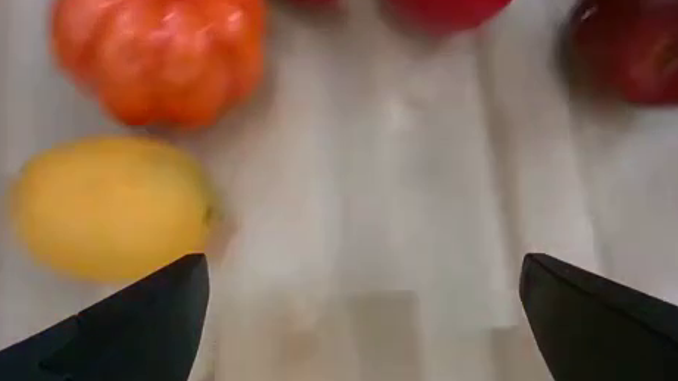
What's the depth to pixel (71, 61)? 16.8 cm or so.
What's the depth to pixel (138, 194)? 16.1 cm or so.
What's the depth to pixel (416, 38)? 23.7 cm or so.
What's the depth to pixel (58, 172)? 16.1 cm or so.
